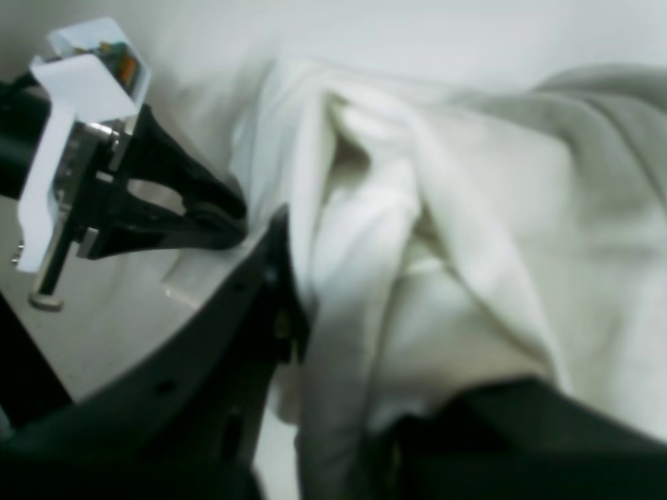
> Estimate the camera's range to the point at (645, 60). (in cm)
24.1 centimetres.
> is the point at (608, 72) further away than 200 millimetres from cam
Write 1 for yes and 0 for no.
1
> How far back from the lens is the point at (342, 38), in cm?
30.3 centimetres.
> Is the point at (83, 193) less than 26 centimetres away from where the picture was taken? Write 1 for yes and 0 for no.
1
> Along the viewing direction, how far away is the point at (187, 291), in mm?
277 millimetres.
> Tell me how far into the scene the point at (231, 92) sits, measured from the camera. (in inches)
12.4 inches.
